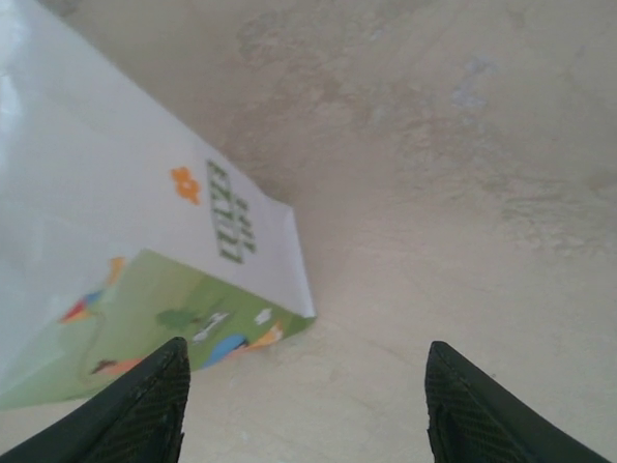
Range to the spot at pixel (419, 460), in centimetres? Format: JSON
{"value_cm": 29.1}
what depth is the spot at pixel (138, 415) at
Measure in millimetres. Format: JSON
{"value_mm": 70}
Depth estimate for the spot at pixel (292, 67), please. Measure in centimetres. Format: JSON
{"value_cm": 44.8}
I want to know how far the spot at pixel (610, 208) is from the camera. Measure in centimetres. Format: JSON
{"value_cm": 30.2}
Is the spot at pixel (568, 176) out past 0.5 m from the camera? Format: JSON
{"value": false}
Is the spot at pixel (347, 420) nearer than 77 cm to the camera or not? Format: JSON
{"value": true}
